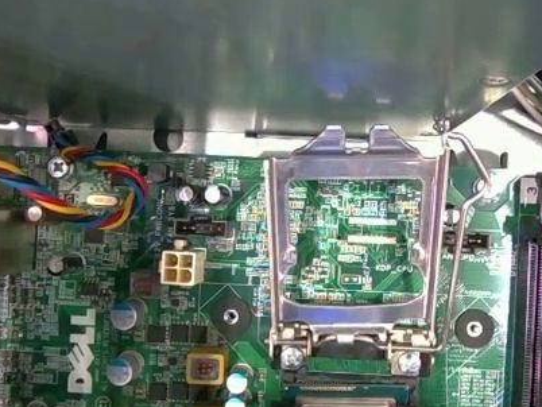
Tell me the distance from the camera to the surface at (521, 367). 15.4 centimeters.
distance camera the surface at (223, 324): 16.4 centimeters.
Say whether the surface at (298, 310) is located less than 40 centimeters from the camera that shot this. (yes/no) Yes.
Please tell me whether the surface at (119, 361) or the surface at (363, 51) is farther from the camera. The surface at (119, 361).
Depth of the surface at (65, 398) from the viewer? 16.8 centimeters.
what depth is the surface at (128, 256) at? 16.8 centimeters.
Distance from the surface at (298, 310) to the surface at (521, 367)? 7.0 centimeters.
